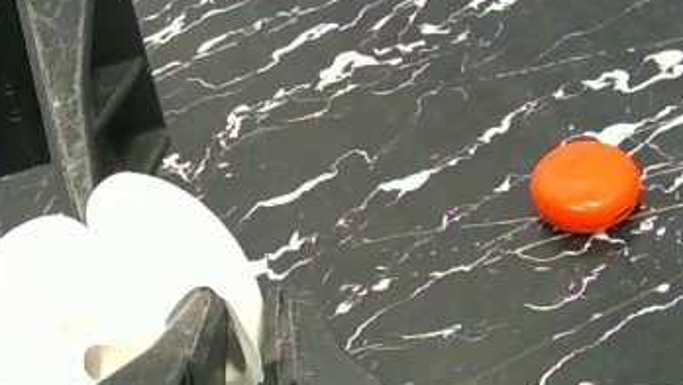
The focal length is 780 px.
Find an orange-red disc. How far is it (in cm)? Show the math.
Location: (587, 185)
Opposite edges: (530, 186), (640, 186)
Span in pixels = 640 - 530 = 110 px
Real span ≈ 4.8 cm
Distance = focal length · real span / span in pixels = 780 · 4.8 / 110 = 34.0 cm
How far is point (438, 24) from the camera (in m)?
0.512
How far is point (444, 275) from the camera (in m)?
0.377
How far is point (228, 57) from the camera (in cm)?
57.7
